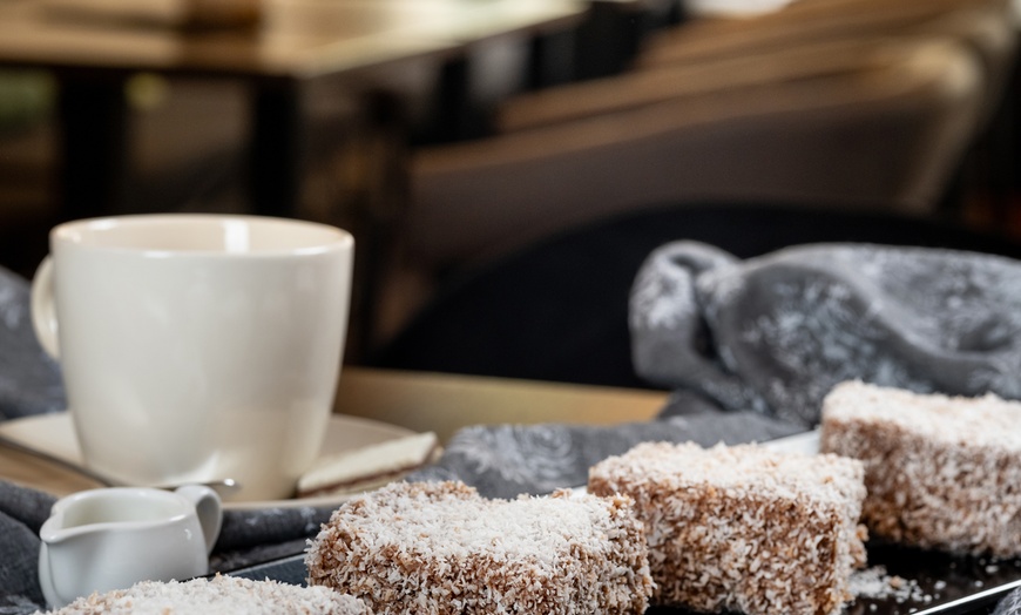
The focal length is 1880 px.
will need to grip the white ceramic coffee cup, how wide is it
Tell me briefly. About 0.094 m across.
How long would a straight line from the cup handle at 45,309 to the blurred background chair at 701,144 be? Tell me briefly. Somewhere around 1.196 m.
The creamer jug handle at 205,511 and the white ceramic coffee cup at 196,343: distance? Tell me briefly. Best guess: 0.054 m.
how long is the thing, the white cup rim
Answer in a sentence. I'd put the white cup rim at 0.098 m.
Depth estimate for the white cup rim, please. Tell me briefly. 0.616 m from the camera.
